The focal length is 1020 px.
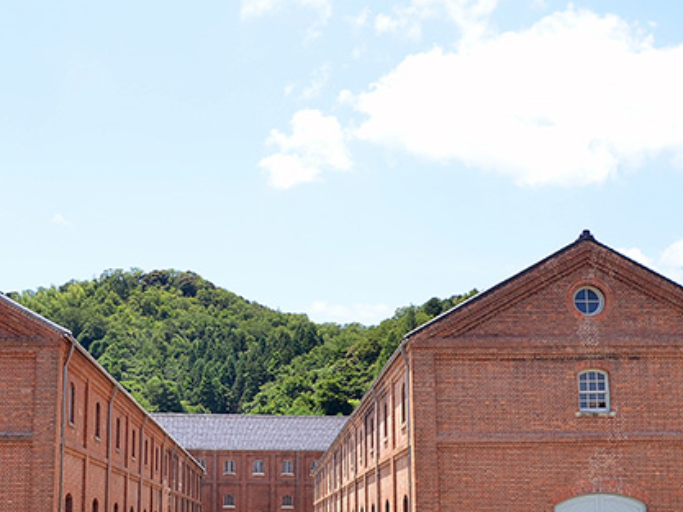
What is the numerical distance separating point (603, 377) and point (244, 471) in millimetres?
46253

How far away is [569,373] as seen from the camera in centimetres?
2601

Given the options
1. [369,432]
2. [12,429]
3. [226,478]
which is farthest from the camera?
[226,478]

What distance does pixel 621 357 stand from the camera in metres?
26.2

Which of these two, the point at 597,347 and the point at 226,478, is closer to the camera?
the point at 597,347

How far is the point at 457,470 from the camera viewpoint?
24964 mm

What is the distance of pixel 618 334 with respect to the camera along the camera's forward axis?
26272 mm

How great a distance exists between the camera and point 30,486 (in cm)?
2385

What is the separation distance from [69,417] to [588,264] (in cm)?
1386

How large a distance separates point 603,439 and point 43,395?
13915 millimetres

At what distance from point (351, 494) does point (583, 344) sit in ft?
55.7

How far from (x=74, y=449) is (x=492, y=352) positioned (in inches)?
437

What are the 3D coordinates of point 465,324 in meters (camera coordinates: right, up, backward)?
(3.07, -1.73, -25.65)

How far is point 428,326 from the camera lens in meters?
25.6

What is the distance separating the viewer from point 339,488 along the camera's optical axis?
4529 centimetres

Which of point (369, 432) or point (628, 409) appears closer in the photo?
point (628, 409)

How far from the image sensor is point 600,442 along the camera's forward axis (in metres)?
25.6

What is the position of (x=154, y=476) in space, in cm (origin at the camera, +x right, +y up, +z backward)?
(-784, -931, -4187)

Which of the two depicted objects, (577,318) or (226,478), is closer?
(577,318)

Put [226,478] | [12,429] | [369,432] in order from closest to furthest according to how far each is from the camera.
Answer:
[12,429], [369,432], [226,478]

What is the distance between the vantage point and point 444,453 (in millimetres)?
25049

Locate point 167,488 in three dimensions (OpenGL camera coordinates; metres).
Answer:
(-8.07, -10.84, -46.38)

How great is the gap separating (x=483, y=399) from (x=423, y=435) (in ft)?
5.86
